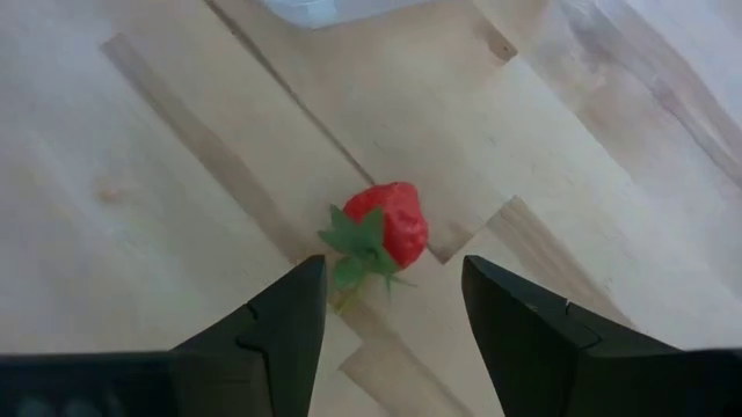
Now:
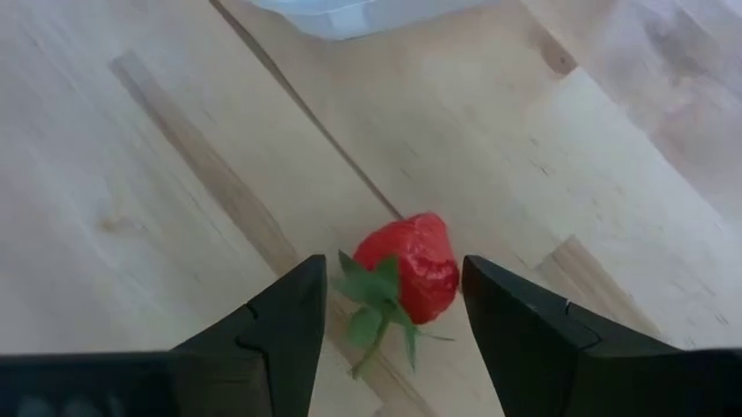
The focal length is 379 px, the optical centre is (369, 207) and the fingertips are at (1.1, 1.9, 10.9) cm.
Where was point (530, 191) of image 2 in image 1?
[481, 159]
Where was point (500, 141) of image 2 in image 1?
[455, 117]
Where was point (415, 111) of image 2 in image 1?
[384, 91]
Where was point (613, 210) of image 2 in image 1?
[548, 172]
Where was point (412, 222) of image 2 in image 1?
[391, 188]
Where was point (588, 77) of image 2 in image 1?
[525, 63]
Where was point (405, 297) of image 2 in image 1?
[386, 246]
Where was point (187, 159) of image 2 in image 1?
[179, 134]
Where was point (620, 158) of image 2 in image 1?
[552, 130]
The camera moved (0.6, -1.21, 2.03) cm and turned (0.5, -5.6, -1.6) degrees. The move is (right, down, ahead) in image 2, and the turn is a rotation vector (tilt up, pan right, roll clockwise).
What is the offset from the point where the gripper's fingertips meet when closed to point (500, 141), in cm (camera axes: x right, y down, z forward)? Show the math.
Match in image 1: (455, 117)
Lens distortion: small
Corrected for the turn = (455, 117) rotated by (-0.5, 5.6, 1.6) degrees = (497, 121)
Shift in y = 121 − 141 = -20 px
Pixels from centre = 121 − 207 = -86 px
Depth = (focal length × move down − pixels from centre × move ahead) / shift = (379 × (-1.21) − (-86) × 2.03) / (-20) = (-458.59 − (-174.58)) / (-20) = -284.01 / (-20) = 14.2 cm
Right of the camera = (x − centre x) × depth / focal length = (500 − 369) × 14.2 / 379 = 4.9 cm
Down from the camera = (y − centre y) × depth / focal length = (141 − 207) × 14.2 / 379 = -2.5 cm
From the fingertips = (right, down, depth) − fingertips = (4.9, -2.5, 14.2) − (1.1, 1.9, 10.9) = (3.8, -4.4, 3.3) cm
Between the fingers? no
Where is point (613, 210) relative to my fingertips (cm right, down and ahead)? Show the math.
Match in image 1: (548, 172)
Lens distortion: small
Corrected for the turn = (548, 172) rotated by (-0.5, 5.6, 1.6) degrees = (596, 179)
Shift in y = 179 − 210 = -31 px
Pixels from centre = 179 − 207 = -28 px
Depth = (focal length × move down − pixels from centre × move ahead) / shift = (379 × (-1.21) − (-28) × 2.03) / (-31) = (-458.59 − (-56.84)) / (-31) = -401.75 / (-31) = 13.0 cm
Right of the camera = (x − centre x) × depth / focal length = (613 − 369) × 13.0 / 379 = 8.4 cm
Down from the camera = (y − centre y) × depth / focal length = (210 − 207) × 13.0 / 379 = 0.1 cm
From the fingertips = (right, down, depth) − fingertips = (8.4, 0.1, 13.0) − (1.1, 1.9, 10.9) = (7.3, -1.8, 2.1) cm
Between the fingers? no
